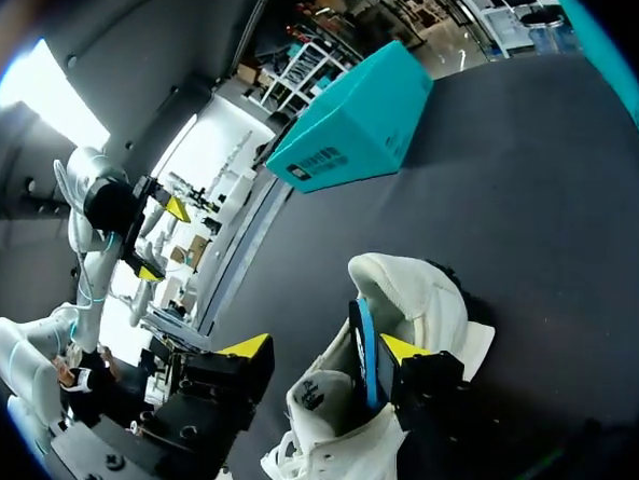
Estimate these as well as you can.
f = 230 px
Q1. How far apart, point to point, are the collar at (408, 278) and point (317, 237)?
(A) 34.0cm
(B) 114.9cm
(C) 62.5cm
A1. A

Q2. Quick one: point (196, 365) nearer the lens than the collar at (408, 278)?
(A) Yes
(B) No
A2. A

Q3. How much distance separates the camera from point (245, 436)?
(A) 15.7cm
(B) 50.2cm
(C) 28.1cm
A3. C

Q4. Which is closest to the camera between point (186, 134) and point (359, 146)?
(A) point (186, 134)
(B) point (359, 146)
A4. B

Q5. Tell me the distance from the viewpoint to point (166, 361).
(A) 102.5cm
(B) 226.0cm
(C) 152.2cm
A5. C

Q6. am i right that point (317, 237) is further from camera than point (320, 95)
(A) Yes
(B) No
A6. B

